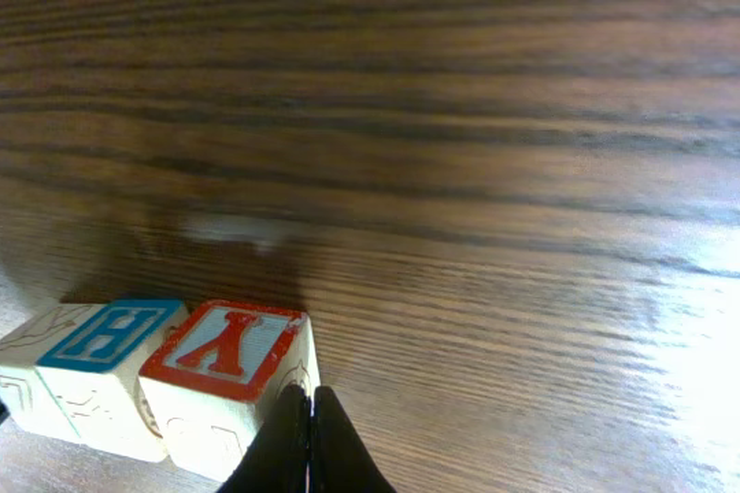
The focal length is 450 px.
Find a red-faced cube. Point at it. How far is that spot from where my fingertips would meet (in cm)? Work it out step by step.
Where the fingertips would meet: at (304, 408), depth ≈ 9.5 cm
Red-faced cube: at (237, 351), depth ≈ 9.8 cm
Ahead = object depth − fingertip depth = 9.8 − 9.5 = 0.3 cm
Right of the fingertips ≈ -1.5 cm
Down from the fingertips ≈ -1.1 cm
Straight-line distance = √(ahead² + right² + down²) = √(0.3² + (-1.5)² + (-1.1)²) = 1.9 cm
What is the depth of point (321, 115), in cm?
8.4
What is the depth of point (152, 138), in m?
0.103
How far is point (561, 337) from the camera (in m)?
0.086
